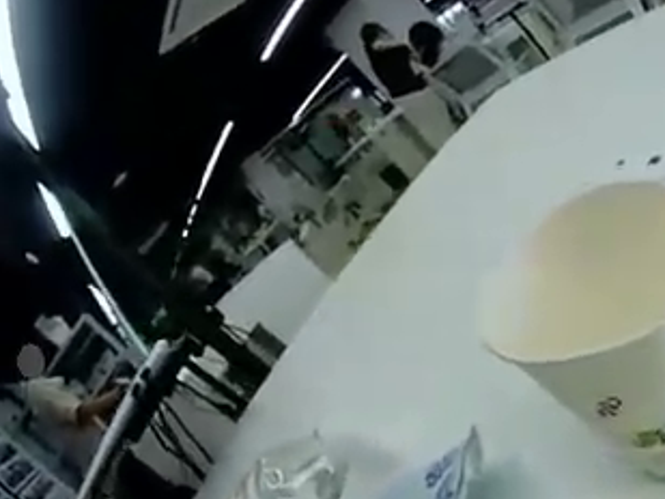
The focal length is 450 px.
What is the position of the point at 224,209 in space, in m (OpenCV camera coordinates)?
(-1.331, -0.506, 5.487)

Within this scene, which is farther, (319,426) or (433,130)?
(433,130)

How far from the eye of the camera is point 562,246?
0.131m

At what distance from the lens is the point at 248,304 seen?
2114 mm

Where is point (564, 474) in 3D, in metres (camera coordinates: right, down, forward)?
(0.087, 0.087, 0.143)

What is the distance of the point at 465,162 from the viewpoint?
25.25 inches

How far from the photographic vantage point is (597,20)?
6.089ft

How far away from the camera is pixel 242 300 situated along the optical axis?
213.9 cm

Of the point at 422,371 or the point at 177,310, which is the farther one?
the point at 177,310

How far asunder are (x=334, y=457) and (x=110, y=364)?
17.322 ft

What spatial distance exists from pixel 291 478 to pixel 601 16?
8.078ft

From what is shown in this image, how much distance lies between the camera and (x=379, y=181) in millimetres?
5037

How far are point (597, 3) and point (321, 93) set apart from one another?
3864mm

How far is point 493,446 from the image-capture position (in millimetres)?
189

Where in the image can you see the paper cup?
(627, 330)

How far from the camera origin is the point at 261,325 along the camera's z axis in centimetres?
203.9

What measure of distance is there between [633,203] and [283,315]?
202.6cm

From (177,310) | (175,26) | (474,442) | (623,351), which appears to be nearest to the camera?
(623,351)
